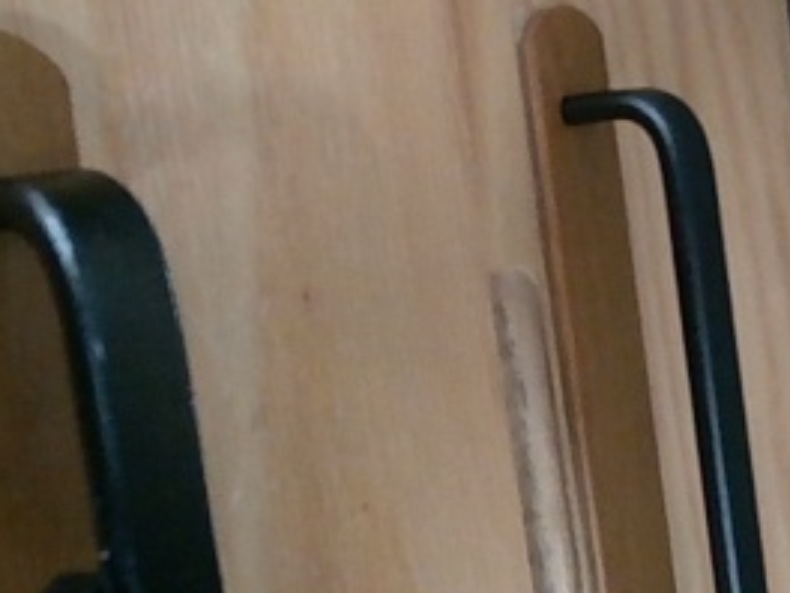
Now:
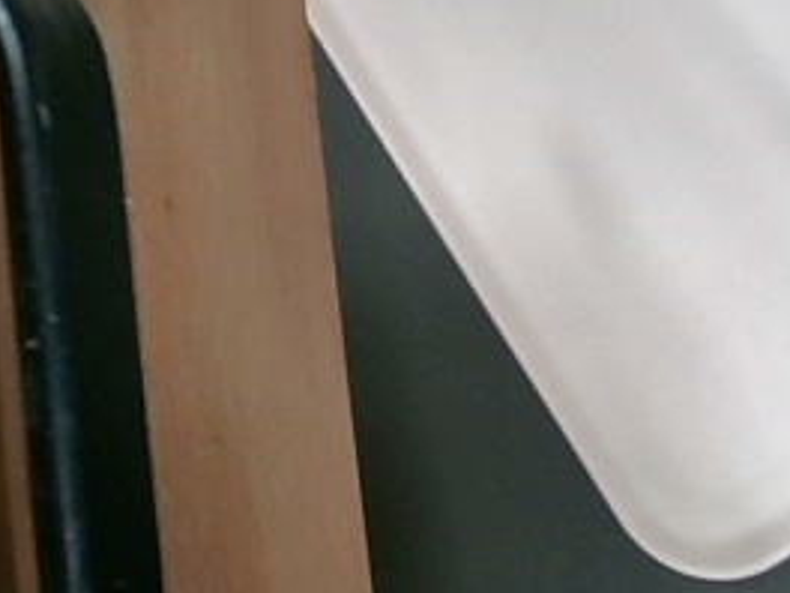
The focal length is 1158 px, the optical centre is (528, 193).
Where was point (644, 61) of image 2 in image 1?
out of view
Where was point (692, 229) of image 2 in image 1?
out of view
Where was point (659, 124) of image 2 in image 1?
out of view
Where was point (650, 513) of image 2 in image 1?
out of view
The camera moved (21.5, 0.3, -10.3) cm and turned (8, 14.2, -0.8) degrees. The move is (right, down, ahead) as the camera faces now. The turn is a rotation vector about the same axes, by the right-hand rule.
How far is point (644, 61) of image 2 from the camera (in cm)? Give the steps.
Same point in image 1: out of view, so can't triangulate
Depth ≈ 36.8 cm
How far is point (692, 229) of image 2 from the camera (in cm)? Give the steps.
Same point in image 1: out of view, so can't triangulate
Depth ≈ 36.2 cm
